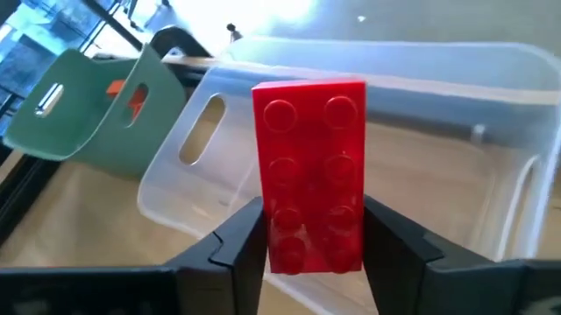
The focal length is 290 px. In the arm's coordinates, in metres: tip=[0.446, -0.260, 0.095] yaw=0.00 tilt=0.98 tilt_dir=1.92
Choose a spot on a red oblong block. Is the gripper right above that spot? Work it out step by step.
Red oblong block: pixel (308, 175)
Spot straight below the gripper: (313, 207)
Gap right in the image ≈ 0.009 m
Gap up in the image ≈ 0.000 m
Image right, in the arm's axes = (cos(yaw), sin(yaw)) = (cos(0.00), sin(0.00)) = (1.000, 0.000)
Image up, in the arm's axes = (-sin(yaw), cos(yaw)) = (0.000, 1.000)
Move = gap right · image right + gap up · image up = 0.009 · (1.000, 0.000) + 0.000 · (0.000, 1.000) = (0.009, 0.000) m
Goal = tip + move = (0.446, -0.260) + (0.009, 0.000) = (0.455, -0.260) m
Length of the move = √(0.009² + 0.000²) = 0.009 m
Lined up (within 0.02 m)? 0.009 < 0.02, so yes
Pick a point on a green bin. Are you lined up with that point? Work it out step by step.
Green bin: pixel (79, 104)
Spot straight below the gripper: (313, 207)
Gap right in the image ≈ -0.349 m
Gap up in the image ≈ 0.220 m
Image right, in the arm's axes = (cos(yaw), sin(yaw)) = (cos(0.00), sin(0.00)) = (1.000, 0.000)
Image up, in the arm's axes = (-sin(yaw), cos(yaw)) = (0.000, 1.000)
Move = gap right · image right + gap up · image up = -0.349 · (1.000, 0.000) + 0.220 · (0.000, 1.000) = (-0.349, 0.220) m
Goal = tip + move = (0.446, -0.260) + (-0.349, 0.220) = (0.097, -0.040) m
Length of the move = √((-0.349)² + 0.220²) = 0.413 m
Lined up (within 0.02 m)? 0.413 ≥ 0.02, so no
